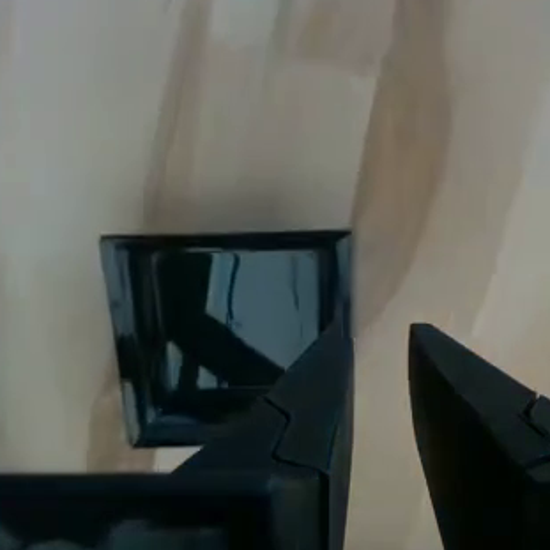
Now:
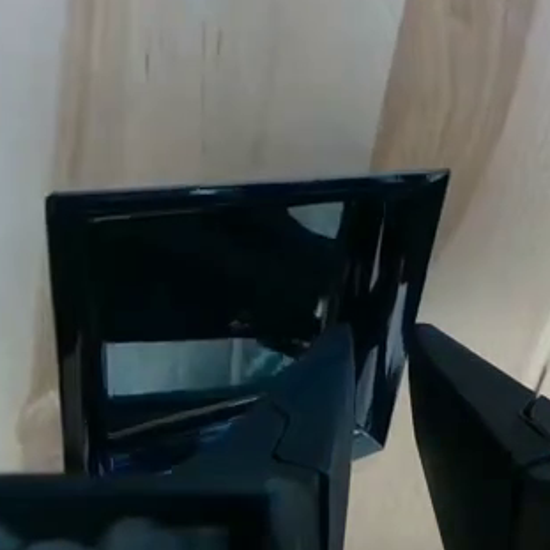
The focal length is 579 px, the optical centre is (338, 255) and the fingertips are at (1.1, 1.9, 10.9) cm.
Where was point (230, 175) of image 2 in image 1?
[251, 226]
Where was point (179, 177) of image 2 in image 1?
[220, 224]
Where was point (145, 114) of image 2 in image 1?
[202, 180]
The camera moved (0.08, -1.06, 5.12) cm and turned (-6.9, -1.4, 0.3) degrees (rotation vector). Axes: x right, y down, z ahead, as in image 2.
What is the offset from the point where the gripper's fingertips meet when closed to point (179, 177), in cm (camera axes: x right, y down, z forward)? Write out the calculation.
Same point in image 1: (220, 224)
Lens distortion: small
With the camera's turn undone = (220, 224) rotated by (6.9, 1.4, -0.3) degrees = (233, 154)
Disparity in x = 233 - 179 = 54 px
Pixels from centre = 233 - 338 = -105 px
Depth = (focal length * move right - pixels from centre * move ahead) / disparity = (579 * 0.08 - (-105) * 5.12) / 54 = (46.32 - (-537.6)) / 54 = 583.92 / 54 = 10.8 cm
Right of the camera = (x - centre x) * depth / focal length = (179 - 338) * 10.8 / 579 = -3.0 cm
Down from the camera = (y - centre y) * depth / focal length = (177 - 255) * 10.8 / 579 = -1.5 cm
Offset = (right, down, depth) - fingertips = (-3.0, -1.5, 10.8) - (1.1, 1.9, 10.9) = (-4.1, -3.4, -0.1) cm
Would the fingertips close on that exact spot? no
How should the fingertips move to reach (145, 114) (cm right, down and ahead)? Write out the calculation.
Same point in image 1: (202, 180)
Lens distortion: small
With the camera's turn undone = (202, 180) rotated by (6.9, 1.4, -0.3) degrees = (213, 109)
Disparity in x = 213 - 145 = 68 px
Pixels from centre = 213 - 338 = -125 px
Depth = (focal length * move right - pixels from centre * move ahead) / disparity = (579 * 0.08 - (-125) * 5.12) / 68 = (46.32 - (-640)) / 68 = 686.32 / 68 = 10.1 cm
Right of the camera = (x - centre x) * depth / focal length = (145 - 338) * 10.1 / 579 = -3.4 cm
Down from the camera = (y - centre y) * depth / focal length = (114 - 255) * 10.1 / 579 = -2.5 cm
Offset = (right, down, depth) - fingertips = (-3.4, -2.5, 10.1) - (1.1, 1.9, 10.9) = (-4.5, -4.4, -0.8) cm
Would the fingertips close on that exact spot? no
